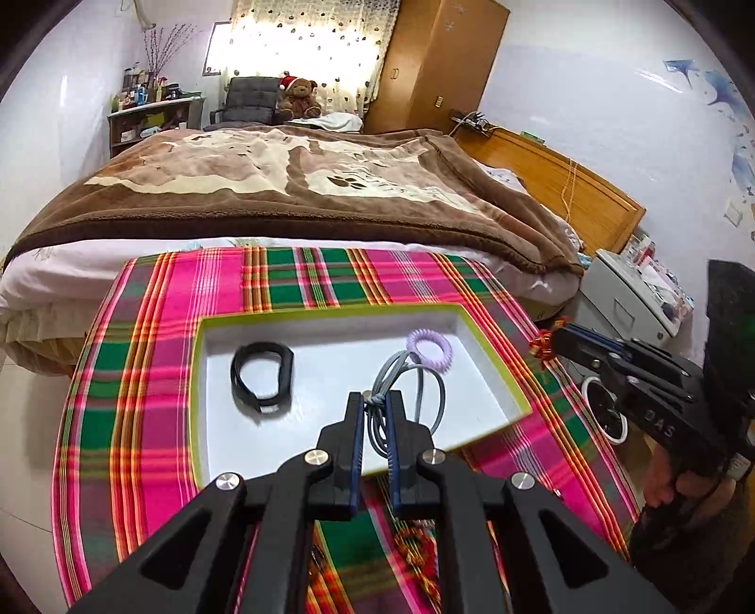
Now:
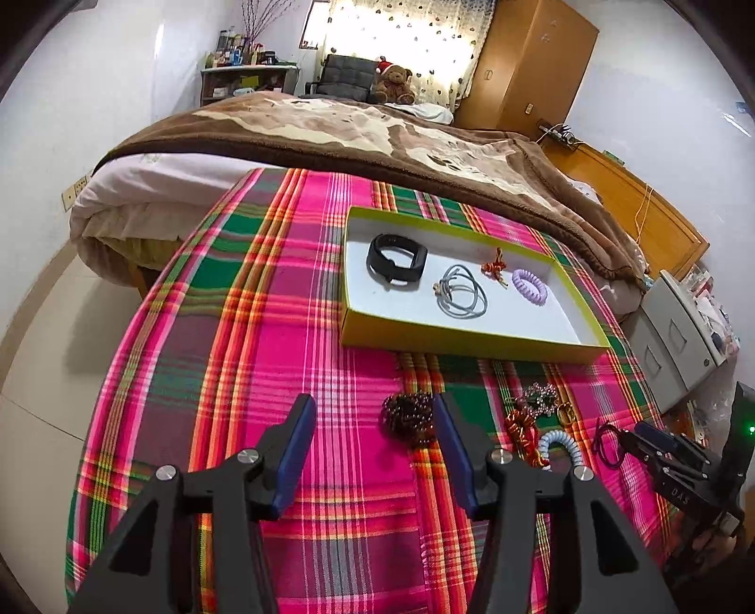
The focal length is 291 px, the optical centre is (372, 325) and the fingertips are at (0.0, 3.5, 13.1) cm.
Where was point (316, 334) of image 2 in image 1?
[188, 492]
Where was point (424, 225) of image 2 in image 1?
[288, 315]
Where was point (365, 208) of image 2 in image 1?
[218, 316]
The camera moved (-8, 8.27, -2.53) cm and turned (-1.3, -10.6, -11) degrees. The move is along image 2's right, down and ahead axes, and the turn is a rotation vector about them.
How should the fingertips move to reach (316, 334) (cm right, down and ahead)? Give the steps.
In image 1: (188, 492)
Lens distortion: too large to triangulate
Estimated depth ≈ 20.0 cm
Right of the camera = (x − centre x) × depth ÷ focal length = (316 − 372) × 20.0 ÷ 291 = -3.8 cm
Down from the camera = (y − centre y) × depth ÷ focal length = (334 − 325) × 20.0 ÷ 291 = 0.6 cm
From the fingertips = (right, down, depth) − fingertips = (-3.8, 0.6, 20.0) − (0.0, 3.5, 13.1) = (-3.8, -2.9, 6.9) cm
If I closed now, would that point be between the fingertips? no
